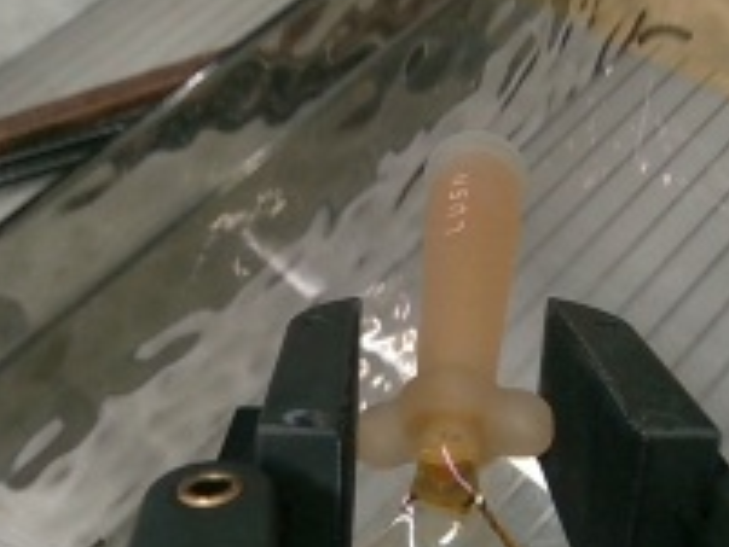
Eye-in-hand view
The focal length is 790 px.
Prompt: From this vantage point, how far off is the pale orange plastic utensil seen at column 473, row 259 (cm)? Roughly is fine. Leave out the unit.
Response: 9

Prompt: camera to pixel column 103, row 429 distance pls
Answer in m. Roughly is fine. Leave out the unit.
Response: 0.18

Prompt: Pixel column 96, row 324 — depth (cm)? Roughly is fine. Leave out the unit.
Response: 16

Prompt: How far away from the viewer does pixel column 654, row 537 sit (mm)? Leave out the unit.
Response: 70

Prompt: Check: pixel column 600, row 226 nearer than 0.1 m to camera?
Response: no

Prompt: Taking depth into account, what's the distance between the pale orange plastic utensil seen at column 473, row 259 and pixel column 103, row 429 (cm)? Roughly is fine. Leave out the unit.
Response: 12

